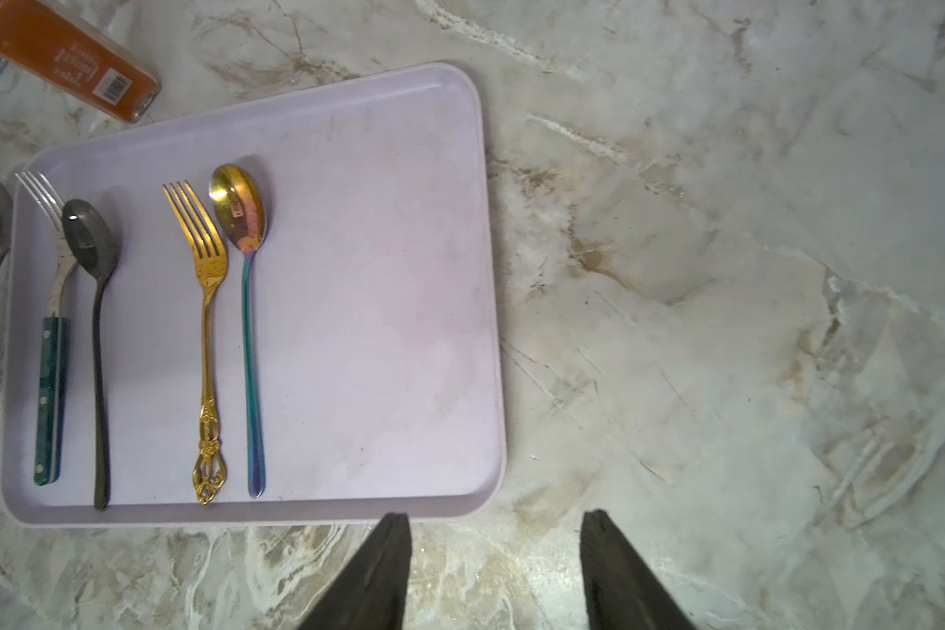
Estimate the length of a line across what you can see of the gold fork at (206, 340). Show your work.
Actual size ~ 19.8 cm
Opposite edges: (192, 189), (221, 485)
Size in pixels = sqrt((221 - 192)**2 + (485 - 189)**2) = 297 px
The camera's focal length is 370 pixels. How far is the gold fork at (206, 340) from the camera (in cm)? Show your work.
Distance from the camera = focal length * actual size / size in pixels = 370 * 19.8 / 297 = 24.7 cm
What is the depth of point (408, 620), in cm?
22.6
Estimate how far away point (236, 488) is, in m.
0.252
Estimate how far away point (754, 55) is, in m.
0.222
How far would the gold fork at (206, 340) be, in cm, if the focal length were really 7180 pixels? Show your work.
Distance from the camera = focal length * actual size / size in pixels = 7180 * 19.8 / 297 = 478.7 cm
